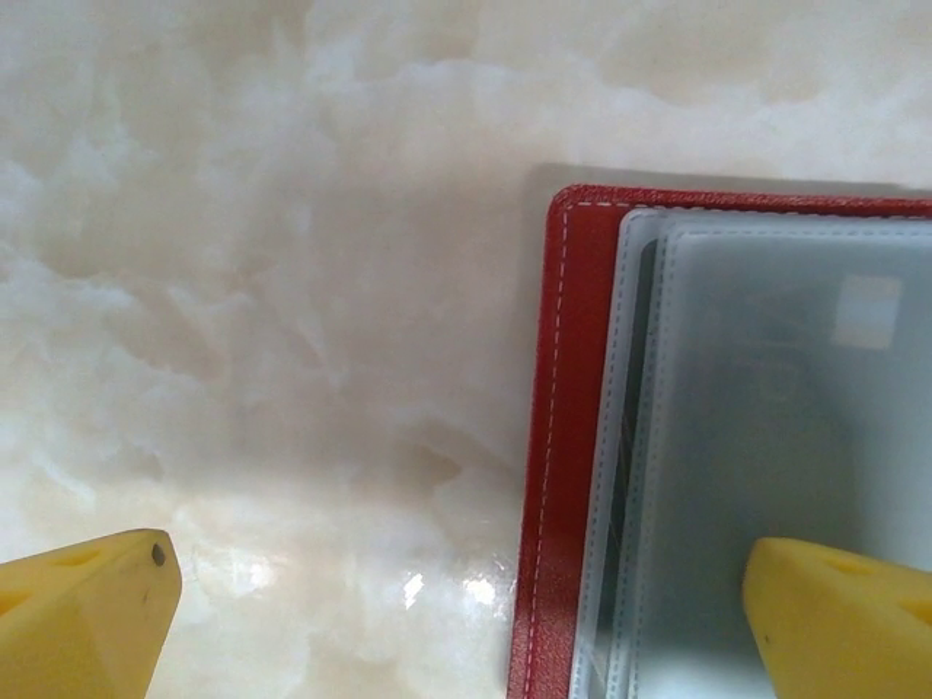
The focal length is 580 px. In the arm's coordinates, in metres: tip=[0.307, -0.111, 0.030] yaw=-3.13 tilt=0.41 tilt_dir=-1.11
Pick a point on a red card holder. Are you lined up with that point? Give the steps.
Red card holder: at (584, 219)
Where the gripper would land: (479, 518)
Offset right in the image ≈ 0.019 m
Offset up in the image ≈ 0.058 m
Image right, in the arm's axes = (cos(yaw), sin(yaw)) = (cos(-3.13), sin(-3.13)) = (-1.000, -0.012)
Image up, in the arm's axes = (-sin(yaw), cos(yaw)) = (0.012, -1.000)
Move = offset right * image right + offset up * image up = 0.019 * (-1.000, -0.012) + 0.058 * (0.012, -1.000) = (-0.018, -0.058) m
Target = tip + move = (0.307, -0.111) + (-0.018, -0.058) = (0.289, -0.169) m
Distance to move = sqrt((-0.018)^2 + (-0.058)^2) = 0.061 m
Lined up (within 0.02 m)? 0.061 >= 0.02, so no
